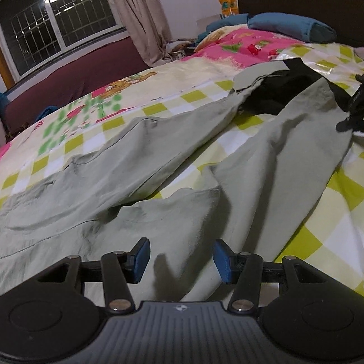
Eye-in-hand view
(1) I want to know how far the pale green pants at (112, 179) is from the camera. In cm, please. Just the number.
Solution: 27.5
(2) The black garment at (271, 95) from the pale green pants at (112, 179), distance in cm? Just the number.
Solution: 30.8
(3) Camera distance of the black garment at (271, 95) in cm? Just the number.
Solution: 33.3
(4) Say the depth of the point at (189, 248). In cm, please. Just the number.
Solution: 15.6
(5) Does the point at (28, 161) appear deeper in the image than the point at (92, 188)?
Solution: yes
(6) quick q: the point at (278, 332) farther from cam than the point at (298, 241)?
Solution: no
